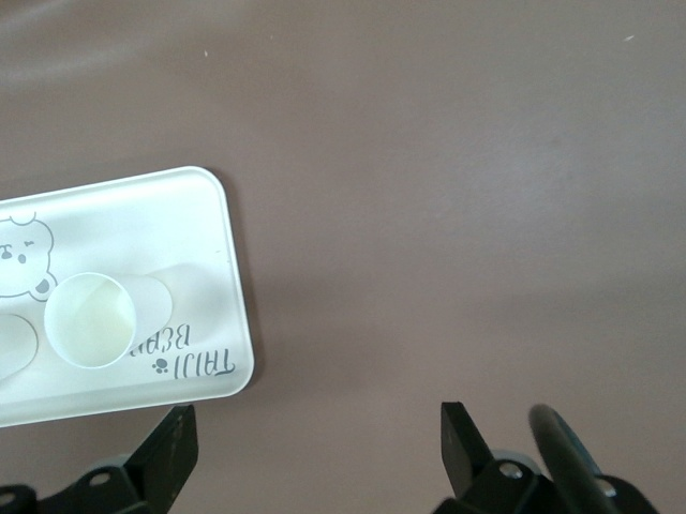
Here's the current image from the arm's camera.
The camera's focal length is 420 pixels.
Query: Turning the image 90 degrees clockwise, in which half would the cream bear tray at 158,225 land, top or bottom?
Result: Top.
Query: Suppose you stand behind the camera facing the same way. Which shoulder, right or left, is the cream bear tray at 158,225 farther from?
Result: Right.
